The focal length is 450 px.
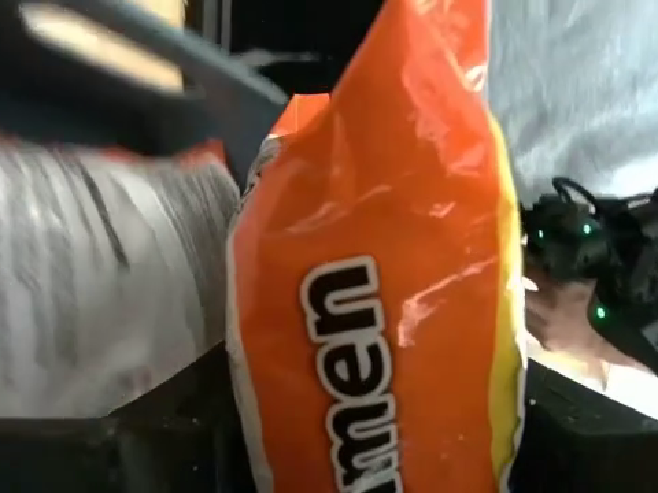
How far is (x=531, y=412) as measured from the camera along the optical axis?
0.210 feet

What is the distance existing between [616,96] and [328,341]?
0.653 m

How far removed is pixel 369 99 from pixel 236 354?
0.133 ft

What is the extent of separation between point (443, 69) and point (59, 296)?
0.233ft

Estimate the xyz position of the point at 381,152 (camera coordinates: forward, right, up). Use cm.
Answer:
(6.0, 0.7, 1.3)

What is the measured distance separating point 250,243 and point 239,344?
15 mm

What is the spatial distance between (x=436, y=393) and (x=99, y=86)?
113 mm

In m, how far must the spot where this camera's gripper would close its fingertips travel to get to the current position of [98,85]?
0.092

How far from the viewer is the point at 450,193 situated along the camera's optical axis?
2.39 inches

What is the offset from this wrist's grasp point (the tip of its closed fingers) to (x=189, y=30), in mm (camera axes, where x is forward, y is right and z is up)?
(88, -68, 118)

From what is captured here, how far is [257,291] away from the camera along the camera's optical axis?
0.205 feet

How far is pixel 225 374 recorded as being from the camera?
71mm

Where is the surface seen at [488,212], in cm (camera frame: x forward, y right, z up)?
(6.2, 2.2, 0.5)

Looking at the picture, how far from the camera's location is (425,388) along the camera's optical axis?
63 mm

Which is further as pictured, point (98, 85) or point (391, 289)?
point (98, 85)

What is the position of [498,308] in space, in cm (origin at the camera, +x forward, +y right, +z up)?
(6.3, 2.4, -0.9)

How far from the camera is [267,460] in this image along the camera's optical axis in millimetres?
65

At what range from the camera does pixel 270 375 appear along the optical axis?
6.3 centimetres

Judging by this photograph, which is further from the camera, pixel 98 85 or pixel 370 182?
pixel 98 85

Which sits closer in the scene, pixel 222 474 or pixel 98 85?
pixel 222 474

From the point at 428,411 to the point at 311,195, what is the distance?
0.035 meters

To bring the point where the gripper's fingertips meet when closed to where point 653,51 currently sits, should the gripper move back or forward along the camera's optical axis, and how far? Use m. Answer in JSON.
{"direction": "forward", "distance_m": 0.443}

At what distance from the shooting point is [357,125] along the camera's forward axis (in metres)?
0.060

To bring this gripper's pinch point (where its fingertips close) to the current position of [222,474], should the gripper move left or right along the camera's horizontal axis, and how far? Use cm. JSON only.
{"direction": "left", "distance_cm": 2.0}

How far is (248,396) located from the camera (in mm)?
64
